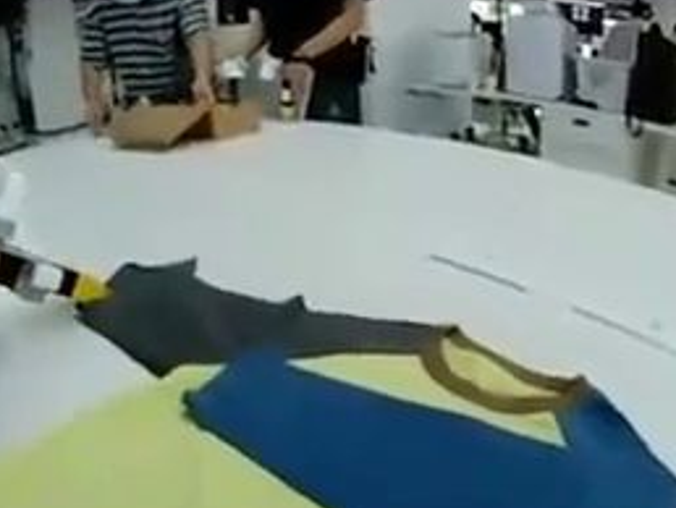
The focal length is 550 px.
- Which of the two, the surface at (x=546, y=145) or the dark cloth seen at (x=184, y=315), is further from the camera?
A. the surface at (x=546, y=145) B. the dark cloth seen at (x=184, y=315)
- A
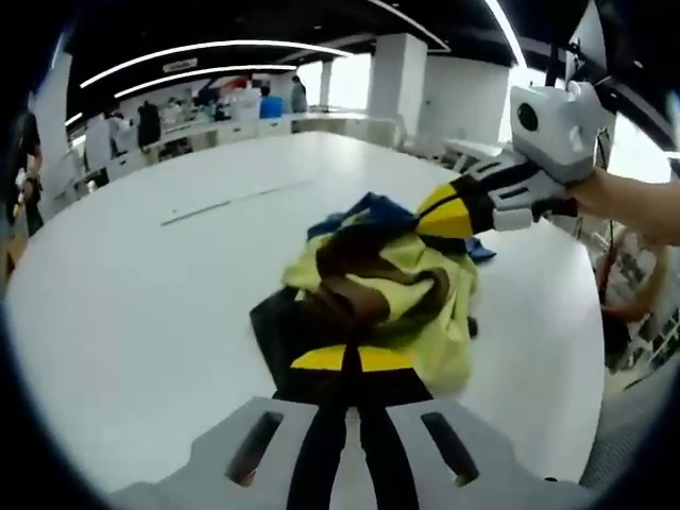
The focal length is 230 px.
- Which of the two, the surface at (x=235, y=102) or the surface at (x=353, y=438), is further from the camera?
A. the surface at (x=353, y=438) B. the surface at (x=235, y=102)
- B
